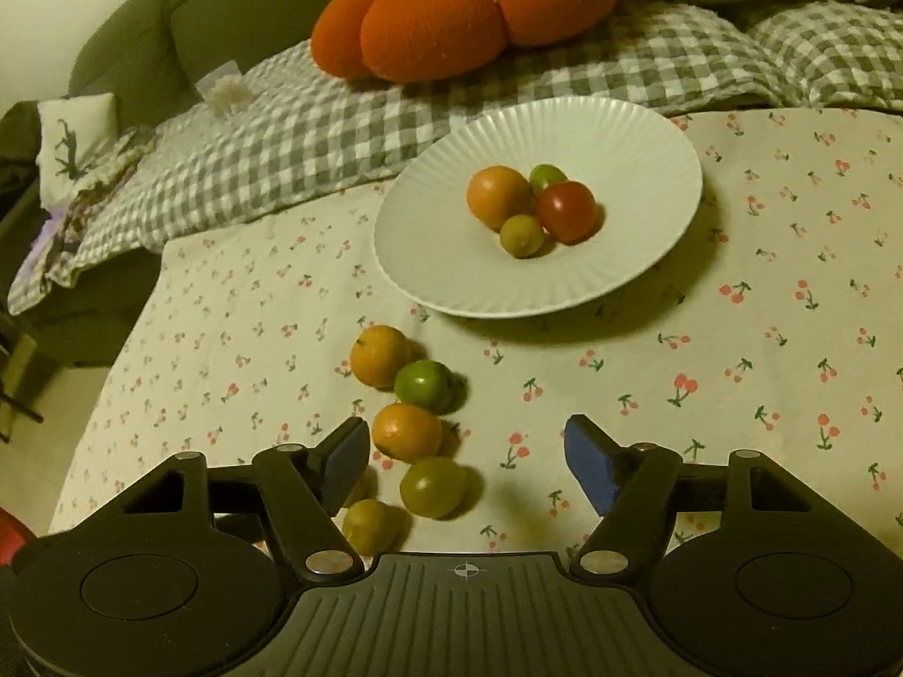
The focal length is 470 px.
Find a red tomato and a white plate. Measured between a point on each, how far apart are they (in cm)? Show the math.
Red tomato: at (567, 211), depth: about 26.8 cm
White plate: at (443, 281), depth: about 26.7 cm
Gap across the image: about 8.4 cm
Depth gap = 26.8 - 26.7 = 0.1 cm
Distance = sqrt(gap across the image^2 + depth gap^2) = sqrt(8.4^2 + 0.1^2) = 8.4 cm
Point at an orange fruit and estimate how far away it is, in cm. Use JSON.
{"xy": [499, 195], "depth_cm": 28.8}
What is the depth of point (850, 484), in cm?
14.3
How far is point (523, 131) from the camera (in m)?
0.339
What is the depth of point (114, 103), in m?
0.872
